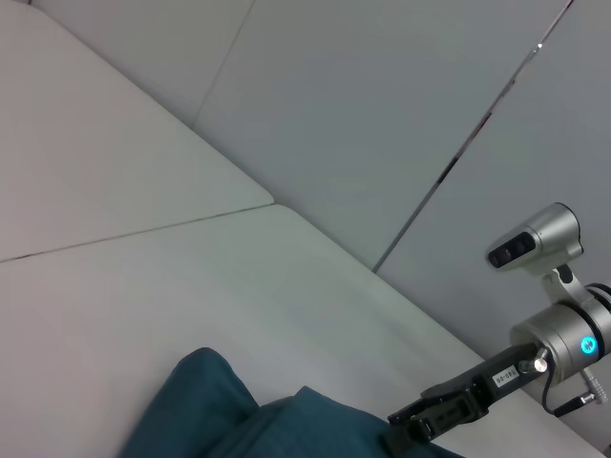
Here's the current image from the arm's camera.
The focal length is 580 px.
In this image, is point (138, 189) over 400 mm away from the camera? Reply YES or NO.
YES
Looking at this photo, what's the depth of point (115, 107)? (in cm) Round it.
86 cm
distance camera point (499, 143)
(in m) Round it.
0.74 m
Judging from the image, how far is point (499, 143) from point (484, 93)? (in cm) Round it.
7 cm
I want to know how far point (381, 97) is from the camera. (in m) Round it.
0.80 m
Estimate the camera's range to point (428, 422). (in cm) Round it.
45 cm
